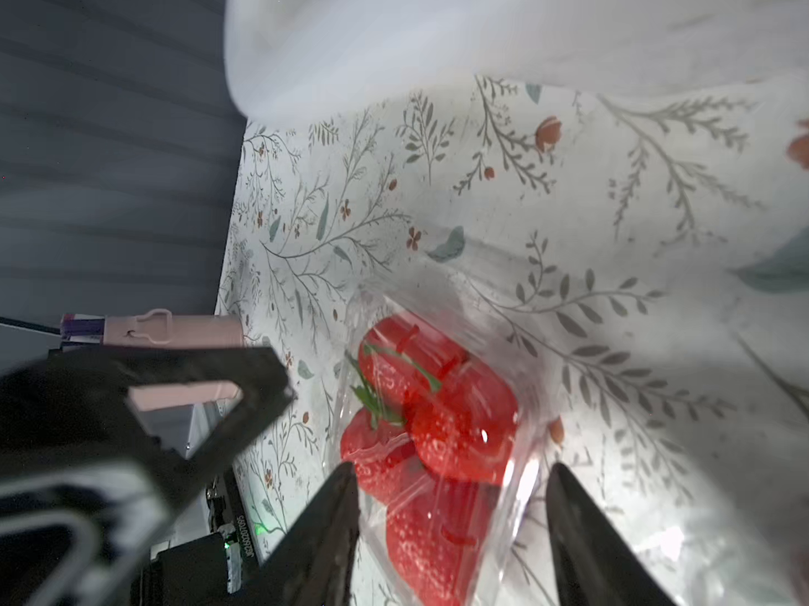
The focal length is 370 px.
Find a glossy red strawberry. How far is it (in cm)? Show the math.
Position in the image: (462, 427)
Opposite edges: (418, 407), (515, 430)
Size in pixels = √((515 - 418)² + (430 - 407)²) = 100 px
Physical size ≈ 3.4 cm
Distance = focal length × physical size / size in pixels = 370 × 3.4 / 100 = 12.6 cm
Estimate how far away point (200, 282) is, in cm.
52.9
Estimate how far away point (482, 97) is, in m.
0.170
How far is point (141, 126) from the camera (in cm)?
43.5
